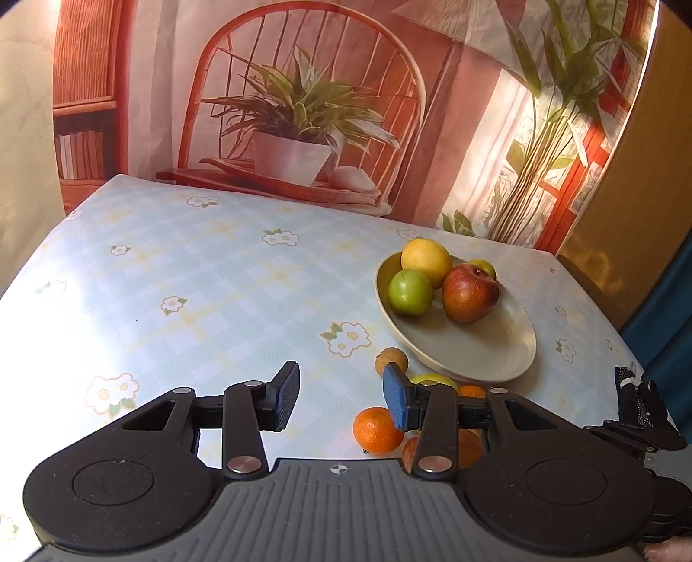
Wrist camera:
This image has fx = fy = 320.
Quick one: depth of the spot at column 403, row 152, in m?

0.55 m.

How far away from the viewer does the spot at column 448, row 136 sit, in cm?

53 cm.

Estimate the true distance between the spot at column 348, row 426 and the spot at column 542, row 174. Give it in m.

0.68 m.

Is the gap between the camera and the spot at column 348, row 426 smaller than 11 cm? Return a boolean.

False

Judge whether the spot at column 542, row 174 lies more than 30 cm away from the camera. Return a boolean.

True

